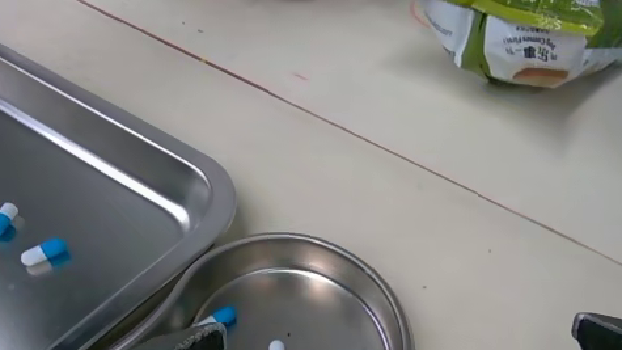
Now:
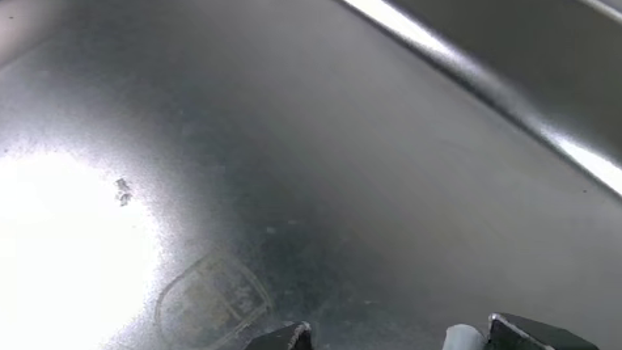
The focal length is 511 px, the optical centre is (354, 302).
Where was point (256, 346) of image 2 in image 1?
on the gripper
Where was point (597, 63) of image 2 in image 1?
[86, 117]
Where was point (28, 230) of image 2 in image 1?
out of view
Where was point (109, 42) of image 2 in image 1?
out of view
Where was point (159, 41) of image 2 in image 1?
out of view
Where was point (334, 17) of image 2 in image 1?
out of view
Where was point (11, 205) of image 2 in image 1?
out of view
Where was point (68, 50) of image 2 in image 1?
out of view
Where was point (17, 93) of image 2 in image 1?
out of view
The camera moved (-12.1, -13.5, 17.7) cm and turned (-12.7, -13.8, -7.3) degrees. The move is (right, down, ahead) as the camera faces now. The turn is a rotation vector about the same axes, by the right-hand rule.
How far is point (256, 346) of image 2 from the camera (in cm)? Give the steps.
Match in image 1: it moves with the camera, so can't triangulate
Depth: about 9.7 cm
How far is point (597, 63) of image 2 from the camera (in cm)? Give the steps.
Match in image 1: (86, 117)
Lens distortion: small
Corrected for the turn = (86, 117) rotated by (12.7, 13.8, 7.3) degrees = (239, -28)
Disparity in x = 239 - 597 = -358 px
Pixels from centre = 239 - 354 = -115 px
Depth = (focal length * move right - pixels from centre * move ahead) / disparity = (511 * (-12.1) - (-115) * 17.7) / (-358) = (-6183.1 - (-2035.5)) / (-358) = -4147.6 / (-358) = 11.6 cm
